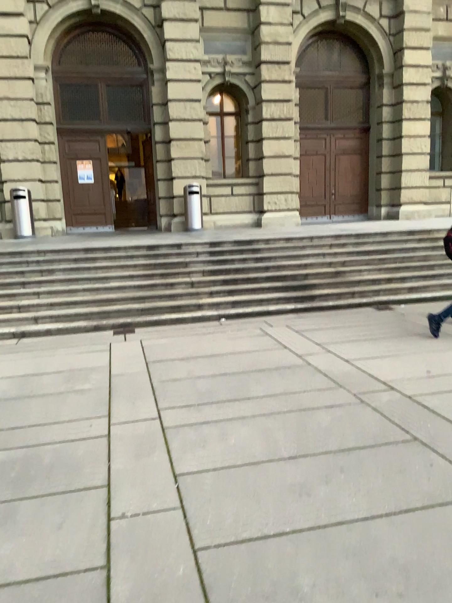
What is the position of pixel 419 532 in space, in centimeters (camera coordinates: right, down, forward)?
(94, 115, 243)

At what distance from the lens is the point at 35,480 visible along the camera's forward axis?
306 centimetres

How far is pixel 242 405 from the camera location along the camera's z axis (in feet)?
13.5

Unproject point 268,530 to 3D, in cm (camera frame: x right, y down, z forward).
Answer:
(22, 117, 248)

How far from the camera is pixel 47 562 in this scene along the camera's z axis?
90.9 inches

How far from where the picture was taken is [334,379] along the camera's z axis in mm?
4645

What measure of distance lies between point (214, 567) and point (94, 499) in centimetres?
90

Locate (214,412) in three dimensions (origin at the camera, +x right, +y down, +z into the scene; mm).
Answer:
(-86, 935, 3984)

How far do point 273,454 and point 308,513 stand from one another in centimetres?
67

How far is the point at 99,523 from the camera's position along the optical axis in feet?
8.51

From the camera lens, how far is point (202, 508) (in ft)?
8.80

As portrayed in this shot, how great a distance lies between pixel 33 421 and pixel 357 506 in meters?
2.59

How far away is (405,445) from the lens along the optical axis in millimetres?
3314

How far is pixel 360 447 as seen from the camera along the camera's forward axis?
3.30 meters

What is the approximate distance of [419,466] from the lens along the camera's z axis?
9.97 feet
